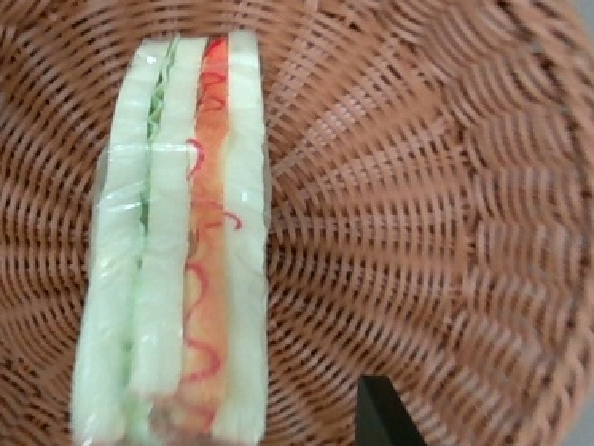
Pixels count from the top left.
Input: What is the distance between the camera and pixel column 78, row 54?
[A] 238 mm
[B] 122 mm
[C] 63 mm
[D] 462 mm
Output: A
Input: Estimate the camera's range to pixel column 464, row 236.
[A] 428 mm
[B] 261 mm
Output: B
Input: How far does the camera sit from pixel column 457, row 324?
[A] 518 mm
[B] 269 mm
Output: B
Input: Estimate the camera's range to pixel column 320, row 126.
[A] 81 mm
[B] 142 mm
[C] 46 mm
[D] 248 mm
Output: D
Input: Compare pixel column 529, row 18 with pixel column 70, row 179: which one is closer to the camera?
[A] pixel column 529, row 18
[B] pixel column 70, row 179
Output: A
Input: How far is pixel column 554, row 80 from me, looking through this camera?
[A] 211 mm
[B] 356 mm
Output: A
